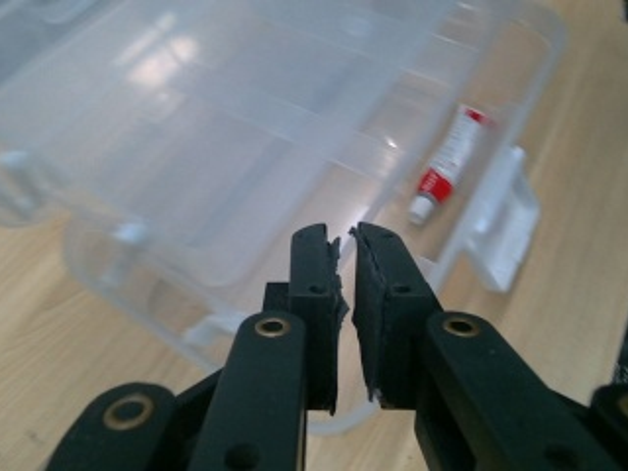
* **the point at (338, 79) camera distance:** 42.5cm
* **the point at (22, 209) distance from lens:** 35.8cm
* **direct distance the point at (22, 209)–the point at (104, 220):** 7.8cm
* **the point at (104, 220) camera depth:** 35.1cm
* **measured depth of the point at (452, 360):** 6.5cm
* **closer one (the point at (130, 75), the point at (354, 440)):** The point at (354, 440)
